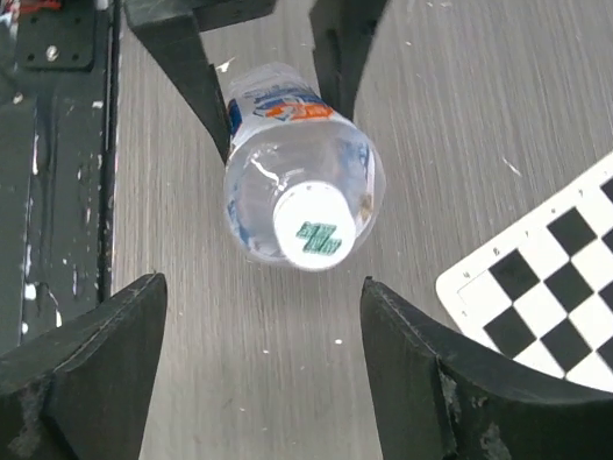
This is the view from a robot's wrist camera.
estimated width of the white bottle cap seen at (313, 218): 2.9 centimeters
